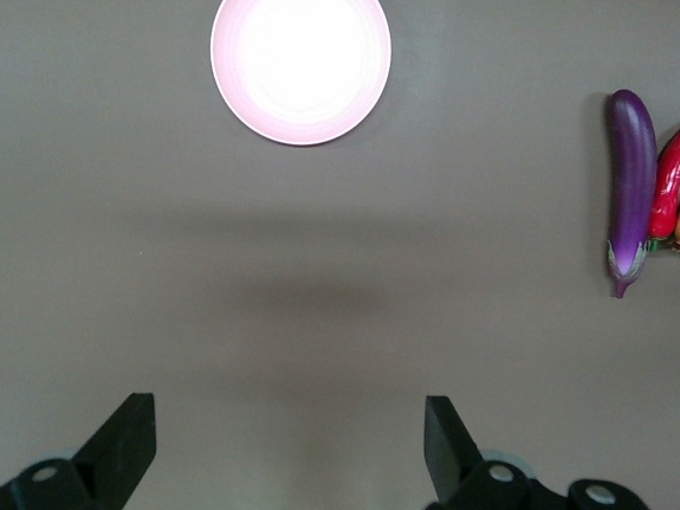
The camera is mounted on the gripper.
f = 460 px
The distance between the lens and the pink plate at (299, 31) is 50.8 cm.
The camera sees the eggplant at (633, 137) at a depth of 50.6 cm.
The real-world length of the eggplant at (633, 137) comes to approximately 22.3 cm.
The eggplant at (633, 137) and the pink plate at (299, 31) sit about 39.0 cm from each other.
